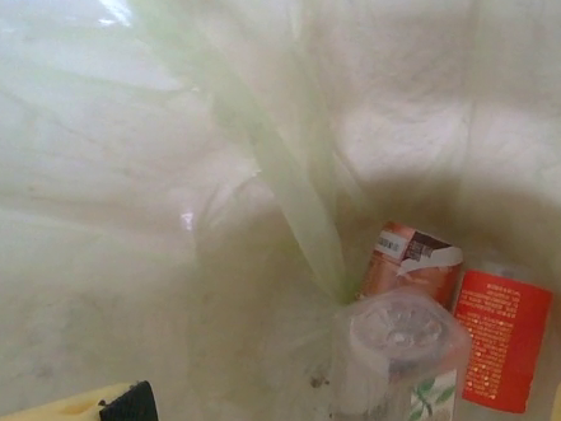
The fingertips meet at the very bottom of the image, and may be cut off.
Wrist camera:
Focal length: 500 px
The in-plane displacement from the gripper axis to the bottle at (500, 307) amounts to 89 millimetres right and 104 millimetres down.
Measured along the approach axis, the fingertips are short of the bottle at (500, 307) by 174 millimetres.
